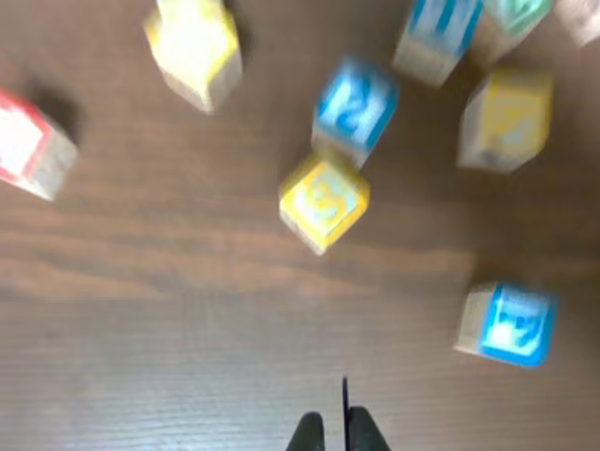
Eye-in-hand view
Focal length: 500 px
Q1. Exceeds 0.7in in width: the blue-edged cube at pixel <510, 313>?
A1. yes

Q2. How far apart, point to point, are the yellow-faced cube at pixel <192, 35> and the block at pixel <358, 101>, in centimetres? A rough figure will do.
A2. Estimated: 8cm.

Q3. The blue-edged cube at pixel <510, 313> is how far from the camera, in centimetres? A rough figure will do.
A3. Approximately 22cm.

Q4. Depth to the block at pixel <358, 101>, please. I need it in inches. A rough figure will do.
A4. 9in, roughly.

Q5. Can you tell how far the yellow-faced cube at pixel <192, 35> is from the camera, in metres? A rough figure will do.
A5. The depth is 0.22m.

